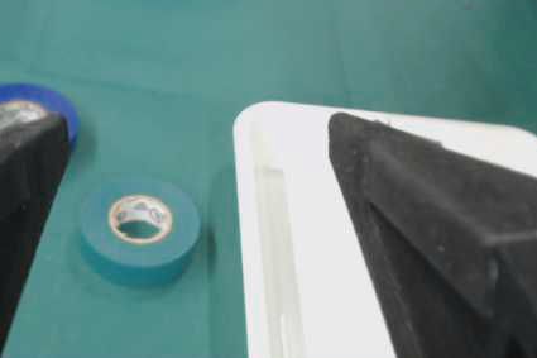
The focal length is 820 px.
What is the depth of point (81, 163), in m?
0.519
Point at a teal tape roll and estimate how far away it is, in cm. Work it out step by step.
Pixel: (139, 223)
Edge pixels: (82, 232), (199, 232)
Span in pixels = 199 - 82 = 117 px
Actual span ≈ 6.6 cm
Depth = focal length × actual span / span in pixels = 820 × 6.6 / 117 = 46.3 cm
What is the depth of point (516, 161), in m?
0.554
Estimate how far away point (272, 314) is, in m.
0.440
